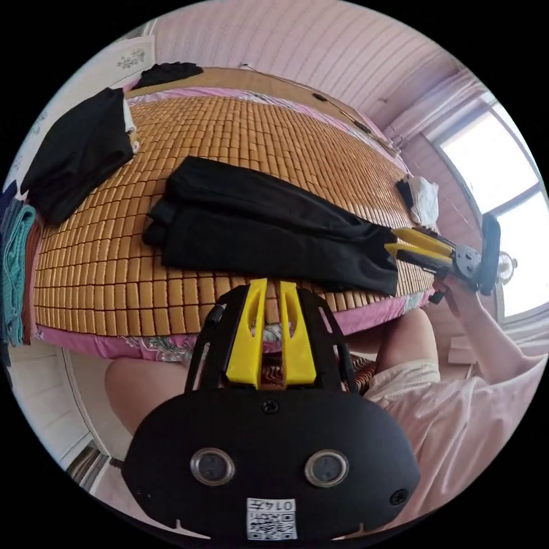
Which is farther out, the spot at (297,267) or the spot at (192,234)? The spot at (297,267).
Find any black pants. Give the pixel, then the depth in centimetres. (269,229), 24.5 cm
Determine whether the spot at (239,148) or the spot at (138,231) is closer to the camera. The spot at (138,231).
